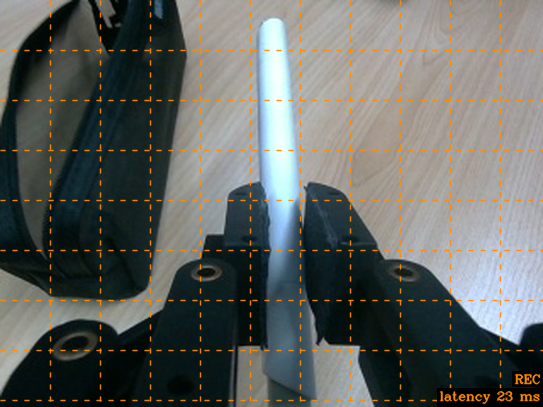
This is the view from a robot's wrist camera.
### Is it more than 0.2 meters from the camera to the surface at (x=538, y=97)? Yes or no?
Yes.

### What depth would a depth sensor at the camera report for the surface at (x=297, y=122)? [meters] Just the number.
0.249

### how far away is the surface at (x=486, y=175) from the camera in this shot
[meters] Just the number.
0.221

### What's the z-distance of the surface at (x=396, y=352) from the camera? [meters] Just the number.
0.063

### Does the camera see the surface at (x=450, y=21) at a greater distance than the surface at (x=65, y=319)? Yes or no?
Yes.

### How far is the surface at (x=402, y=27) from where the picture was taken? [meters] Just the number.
0.307

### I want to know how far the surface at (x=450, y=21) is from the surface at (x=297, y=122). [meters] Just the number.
0.171

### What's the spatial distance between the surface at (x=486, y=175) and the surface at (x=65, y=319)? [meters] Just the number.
0.244

